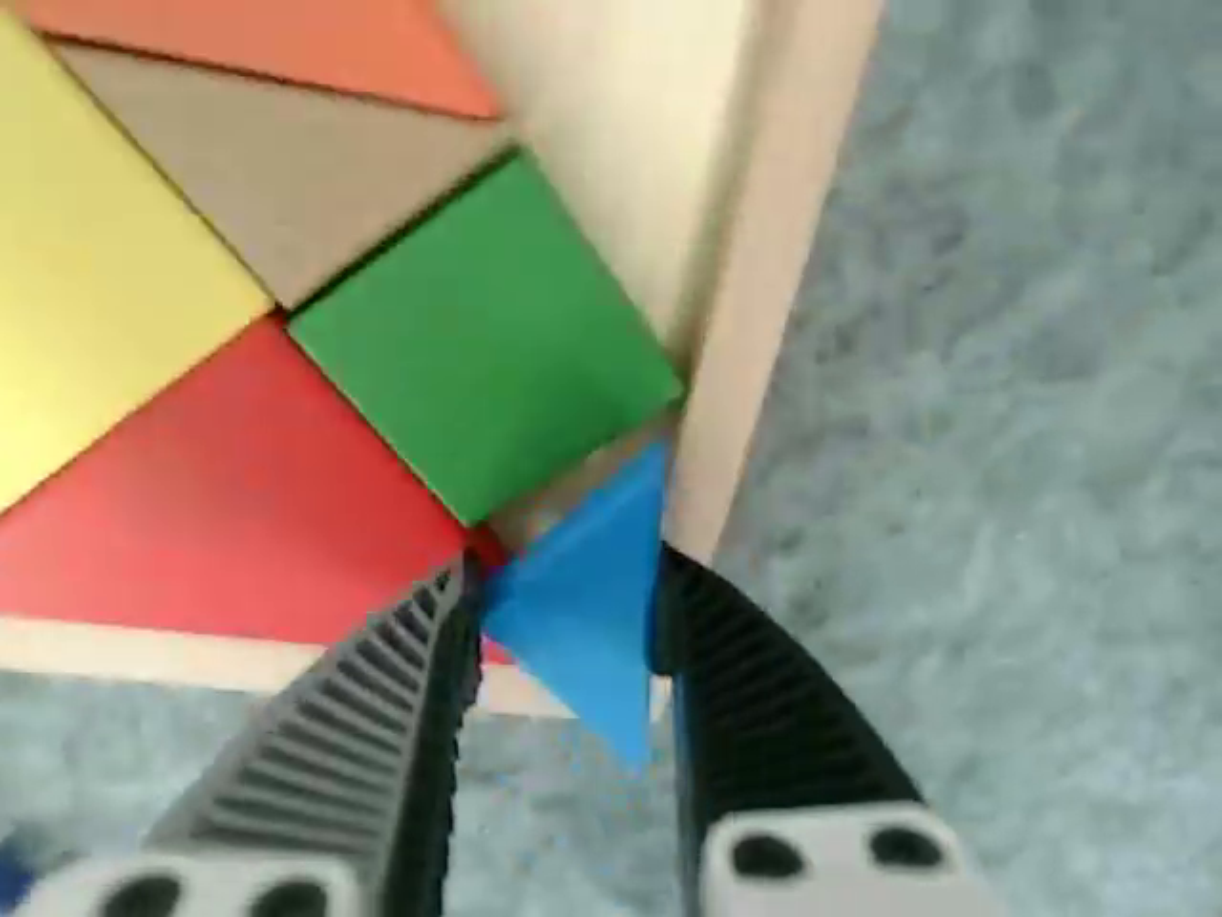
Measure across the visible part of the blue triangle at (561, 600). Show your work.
Real span ≈ 2.2 cm
Endpoints: (488, 596), (652, 606)
Span in pixels = √((652 − 488)² + (606 − 596)²) = 164 px
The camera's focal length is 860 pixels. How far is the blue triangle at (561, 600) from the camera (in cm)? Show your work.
Distance from the camera = focal length × real span / span in pixels = 860 × 2.2 / 164 = 11.5 cm
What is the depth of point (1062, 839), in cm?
17.1
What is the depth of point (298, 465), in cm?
11.2
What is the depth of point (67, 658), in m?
0.12
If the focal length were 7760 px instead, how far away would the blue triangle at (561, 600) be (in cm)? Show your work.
Distance from the camera = focal length × real span / span in pixels = 7760 × 2.2 / 164 = 104.1 cm
